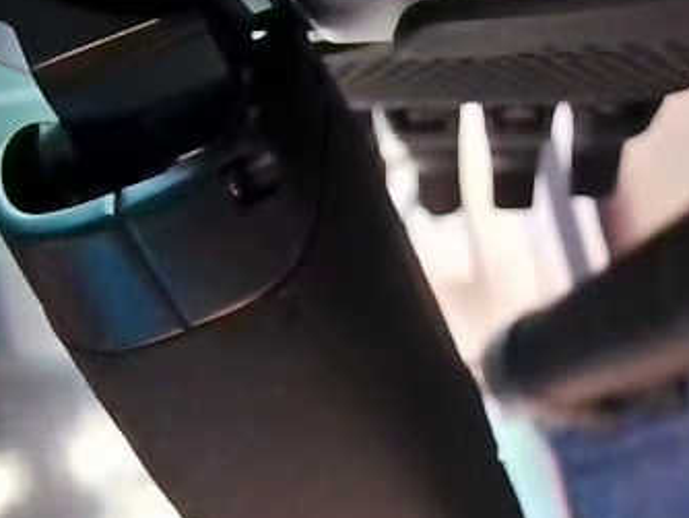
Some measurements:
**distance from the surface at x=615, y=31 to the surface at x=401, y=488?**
My estimate is 0.054 metres.

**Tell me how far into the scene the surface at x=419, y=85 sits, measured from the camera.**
It's roughly 0.083 metres from the lens.

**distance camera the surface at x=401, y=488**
That's 0.069 metres.

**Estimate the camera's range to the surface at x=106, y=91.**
0.060 metres or so.

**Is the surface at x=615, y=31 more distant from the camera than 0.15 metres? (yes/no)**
No

